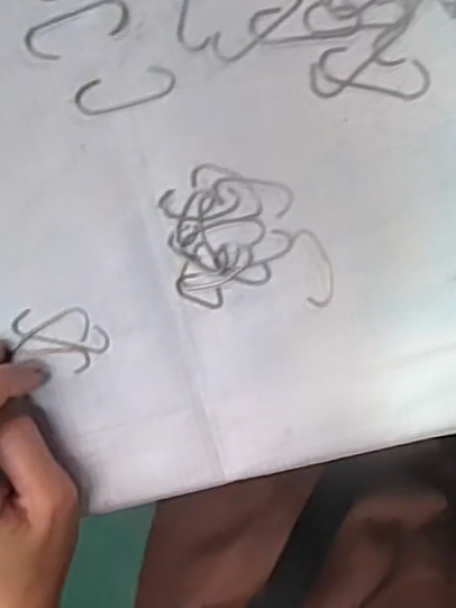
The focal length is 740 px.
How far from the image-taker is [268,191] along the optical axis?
1.019 ft

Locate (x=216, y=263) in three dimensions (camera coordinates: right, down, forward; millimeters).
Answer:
(-5, -17, 314)

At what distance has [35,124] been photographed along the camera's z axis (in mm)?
315

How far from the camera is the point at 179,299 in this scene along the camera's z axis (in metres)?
0.32

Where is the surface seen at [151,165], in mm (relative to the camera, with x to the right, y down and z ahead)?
(-31, -57, 314)

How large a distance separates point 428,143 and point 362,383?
0.10 m

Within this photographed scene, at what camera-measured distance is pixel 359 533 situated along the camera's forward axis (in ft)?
1.33

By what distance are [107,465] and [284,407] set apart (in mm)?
82

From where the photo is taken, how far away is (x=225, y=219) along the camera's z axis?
12.33 inches

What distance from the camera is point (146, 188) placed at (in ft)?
1.03

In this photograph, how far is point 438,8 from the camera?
0.29 meters

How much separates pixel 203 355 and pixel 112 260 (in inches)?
2.19

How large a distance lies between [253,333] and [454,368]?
0.282 feet

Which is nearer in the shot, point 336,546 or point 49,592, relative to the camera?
point 49,592

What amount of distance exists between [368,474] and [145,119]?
0.25 m

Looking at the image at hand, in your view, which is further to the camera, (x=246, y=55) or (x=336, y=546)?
(x=336, y=546)

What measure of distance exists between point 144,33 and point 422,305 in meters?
0.16

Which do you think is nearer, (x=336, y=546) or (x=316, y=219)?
(x=316, y=219)

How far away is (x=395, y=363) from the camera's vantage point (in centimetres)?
30.8

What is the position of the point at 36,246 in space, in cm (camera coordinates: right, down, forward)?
(-8.0, -2.4, 32.1)

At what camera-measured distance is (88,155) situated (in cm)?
31.7
